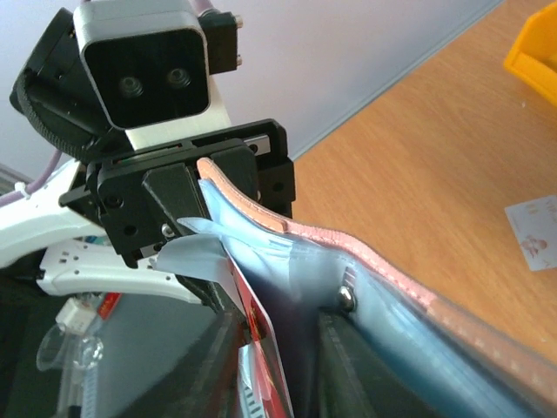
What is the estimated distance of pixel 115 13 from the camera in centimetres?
11.6

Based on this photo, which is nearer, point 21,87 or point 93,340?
point 21,87

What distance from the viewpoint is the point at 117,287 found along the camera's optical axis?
16.71 inches

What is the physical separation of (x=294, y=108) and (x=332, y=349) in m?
0.657

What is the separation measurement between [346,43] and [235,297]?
626 millimetres

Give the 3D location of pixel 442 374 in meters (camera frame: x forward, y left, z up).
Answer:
(0.076, -0.037, -0.037)

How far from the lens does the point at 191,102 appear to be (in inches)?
5.52

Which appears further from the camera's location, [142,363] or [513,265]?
[142,363]

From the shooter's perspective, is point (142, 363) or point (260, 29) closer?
point (260, 29)

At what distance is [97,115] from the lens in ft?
0.669

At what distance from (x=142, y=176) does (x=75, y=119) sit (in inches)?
3.43

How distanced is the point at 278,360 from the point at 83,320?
33.31 inches

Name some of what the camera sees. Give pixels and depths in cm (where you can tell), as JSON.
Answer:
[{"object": "pale whitish card", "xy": [533, 234], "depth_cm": 39.1}, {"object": "red card", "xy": [265, 361]}]

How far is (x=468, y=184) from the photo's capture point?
0.463 m

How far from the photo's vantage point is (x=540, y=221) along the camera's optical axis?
39.4cm

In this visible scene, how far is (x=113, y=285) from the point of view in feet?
1.380

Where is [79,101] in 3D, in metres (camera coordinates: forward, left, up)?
(0.197, 0.114, 0.061)

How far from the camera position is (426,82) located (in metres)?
0.592
